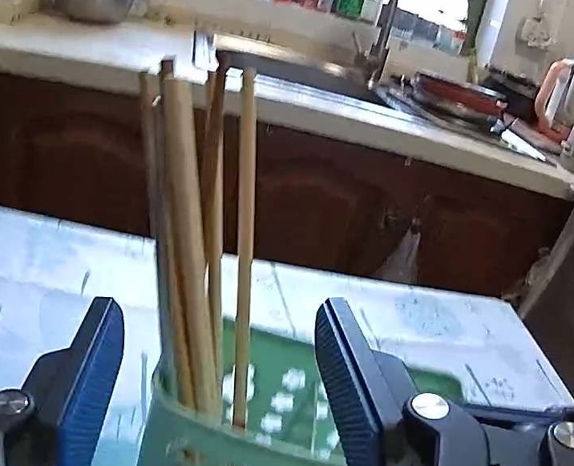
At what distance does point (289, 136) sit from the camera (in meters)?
0.75

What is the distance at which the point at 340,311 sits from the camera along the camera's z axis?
0.12m

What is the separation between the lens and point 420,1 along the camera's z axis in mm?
1277

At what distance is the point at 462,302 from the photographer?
0.57 metres

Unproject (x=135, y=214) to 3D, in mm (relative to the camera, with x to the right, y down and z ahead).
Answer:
(-244, -27, 770)

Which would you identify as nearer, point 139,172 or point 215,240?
point 215,240

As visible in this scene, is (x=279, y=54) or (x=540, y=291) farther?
(x=279, y=54)

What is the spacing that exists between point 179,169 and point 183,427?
88mm

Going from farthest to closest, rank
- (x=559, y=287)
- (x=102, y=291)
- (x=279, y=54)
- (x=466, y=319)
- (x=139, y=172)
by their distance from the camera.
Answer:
(x=279, y=54) > (x=559, y=287) > (x=139, y=172) > (x=466, y=319) > (x=102, y=291)

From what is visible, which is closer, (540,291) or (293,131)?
(293,131)

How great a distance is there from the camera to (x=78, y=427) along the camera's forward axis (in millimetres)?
78

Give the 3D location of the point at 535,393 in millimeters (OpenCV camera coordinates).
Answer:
(265, 171, 453)

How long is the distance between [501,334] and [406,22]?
1.02m

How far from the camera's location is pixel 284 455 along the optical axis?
0.512 feet

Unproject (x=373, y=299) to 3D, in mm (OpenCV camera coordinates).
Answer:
(93, 71, 519)

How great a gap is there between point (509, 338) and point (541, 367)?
55 mm

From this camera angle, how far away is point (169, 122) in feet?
0.49

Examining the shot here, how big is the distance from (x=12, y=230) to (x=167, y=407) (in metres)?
0.34

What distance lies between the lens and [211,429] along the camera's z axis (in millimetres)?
154

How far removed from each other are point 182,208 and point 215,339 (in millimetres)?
52

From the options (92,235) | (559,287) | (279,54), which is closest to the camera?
(92,235)

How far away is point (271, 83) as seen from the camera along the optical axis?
77.3cm

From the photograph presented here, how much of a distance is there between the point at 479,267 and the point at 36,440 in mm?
998
